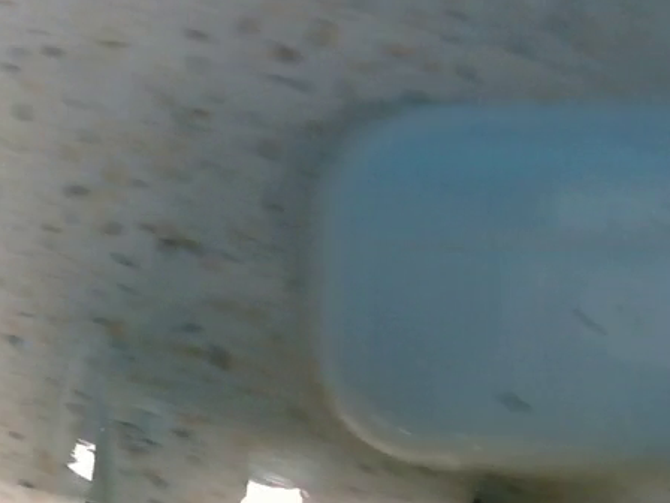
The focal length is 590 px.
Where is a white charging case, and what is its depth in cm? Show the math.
Location: (542, 283)
Endpoints: (530, 107), (530, 472)
Span in the image = 472 - 107 = 365 px
Actual span ~ 5.3 cm
Depth = focal length * actual span / span in the image = 590 * 5.3 / 365 = 8.6 cm
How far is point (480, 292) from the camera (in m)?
0.084
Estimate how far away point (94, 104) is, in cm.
8.6
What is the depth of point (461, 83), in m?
0.078
